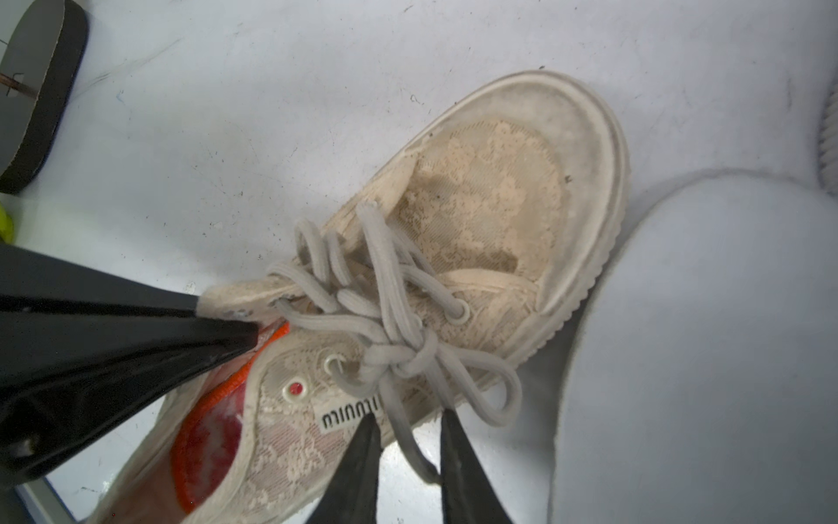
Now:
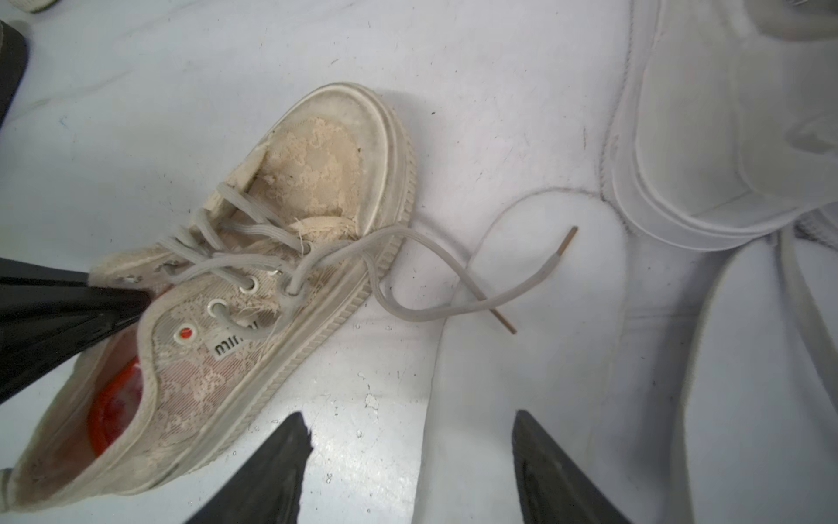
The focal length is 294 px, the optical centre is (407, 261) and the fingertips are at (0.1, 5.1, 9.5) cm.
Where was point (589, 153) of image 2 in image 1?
[798, 117]
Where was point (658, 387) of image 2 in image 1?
out of view
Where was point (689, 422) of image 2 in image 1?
out of view
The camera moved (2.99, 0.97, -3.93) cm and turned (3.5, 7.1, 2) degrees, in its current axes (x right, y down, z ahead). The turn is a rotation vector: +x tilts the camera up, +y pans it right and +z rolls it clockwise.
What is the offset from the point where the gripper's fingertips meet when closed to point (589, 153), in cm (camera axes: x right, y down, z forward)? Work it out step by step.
In image 1: (798, 117)
Lens distortion: small
Without the rotation = (798, 117) rotated by (-3.5, -7.1, -2) degrees = (699, 145)
Disparity in x = 699 - 589 = 110 px
Pixels from centre = 699 - 407 = 292 px
Depth = (focal length × move right - pixels from centre × move ahead) / disparity = (294 × 2.99 - 292 × (-3.93)) / 110 = (879.06 - (-1147.56)) / 110 = 2026.62 / 110 = 18.4 cm
Right of the camera ≈ 11.4 cm
Down from the camera ≈ -6.3 cm
From the fingertips = (right, down, depth) - fingertips = (11.4, -6.3, 18.4) - (0.1, 5.1, 9.5) = (11.3, -11.4, 8.9) cm
Between the fingers? no
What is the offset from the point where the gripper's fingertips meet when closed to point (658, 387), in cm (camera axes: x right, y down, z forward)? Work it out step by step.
In image 1: out of view, so can't triangulate
Depth ≈ 15.0 cm
Right of the camera ≈ 12.9 cm
Down from the camera ≈ 6.0 cm
From the fingertips = (right, down, depth) - fingertips = (12.9, 6.0, 15.0) - (0.1, 5.1, 9.5) = (12.8, 0.9, 5.5) cm
Between the fingers? no
